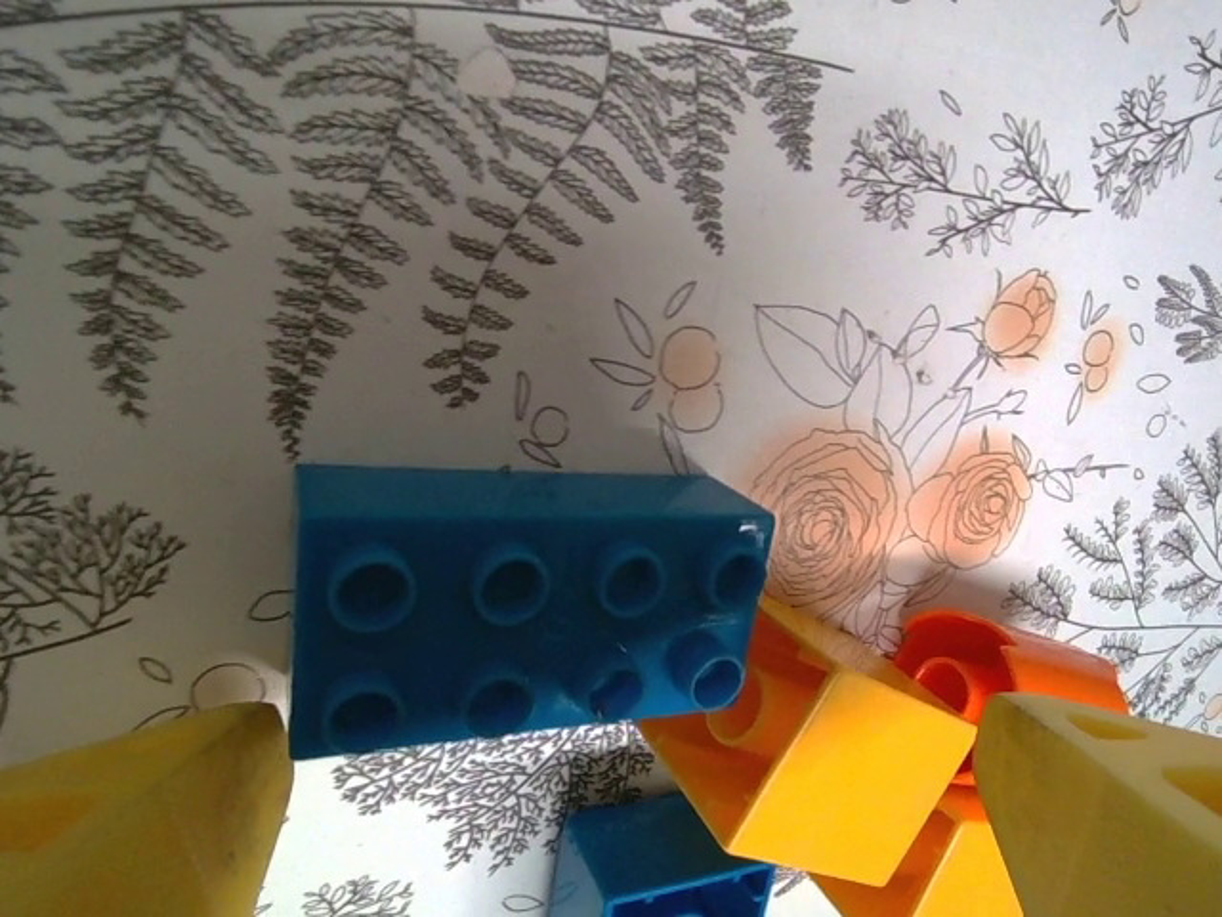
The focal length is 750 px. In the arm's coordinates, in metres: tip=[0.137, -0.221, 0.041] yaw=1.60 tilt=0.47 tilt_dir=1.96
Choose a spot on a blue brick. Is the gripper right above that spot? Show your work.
Blue brick: at (518, 619)
Spot straight below the gripper: (608, 702)
Error right in the picture ≈ -0.012 m
Error up in the picture ≈ 0.015 m
Picture right, in the arm's axes = (cos(yaw), sin(yaw)) = (cos(1.60), sin(1.60)) = (-0.029, 1.000)
Picture up, in the arm's axes = (-sin(yaw), cos(yaw)) = (-1.000, -0.029)
Move = error right × picture right + error up × picture up = -0.012 × (-0.029, 1.000) + 0.015 × (-1.000, -0.029) = (-0.015, -0.012) m
New position = tip + move = (0.137, -0.221) + (-0.015, -0.012) = (0.122, -0.233) m
Distance to move = √((-0.015)² + (-0.012)²) = 0.019 m
Lined up (within 0.02 m)? 0.019 < 0.02, so yes
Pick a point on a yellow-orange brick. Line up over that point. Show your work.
Yellow-orange brick: at (802, 755)
Spot straight below the gripper: (608, 702)
Error right in the picture ≈ 0.029 m
Error up in the picture ≈ -0.014 m
Picture right, in the arm's axes = (cos(yaw), sin(yaw)) = (cos(1.60), sin(1.60)) = (-0.029, 1.000)
Picture up, in the arm's axes = (-sin(yaw), cos(yaw)) = (-1.000, -0.029)
Move = error right × picture right + error up × picture up = 0.029 × (-0.029, 1.000) + (-0.014) × (-1.000, -0.029) = (0.013, 0.029) m
New position = tip + move = (0.137, -0.221) + (0.013, 0.029) = (0.150, -0.192) m
Distance to move = √(0.013² + 0.029²) = 0.032 m
Lined up to begin with (within 0.02 m)? 0.032 ≥ 0.02, so no
